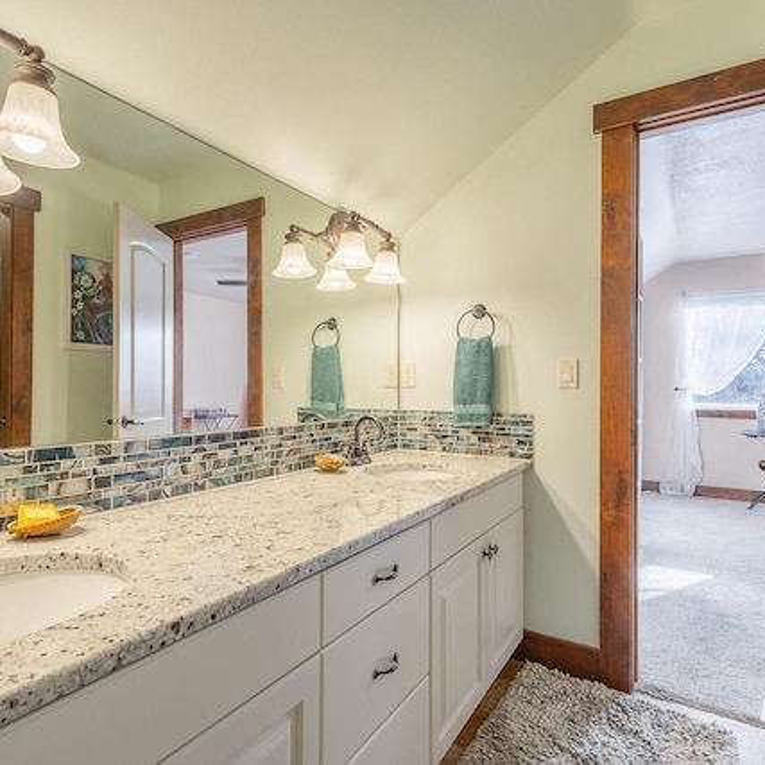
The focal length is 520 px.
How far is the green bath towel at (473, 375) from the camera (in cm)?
213.9
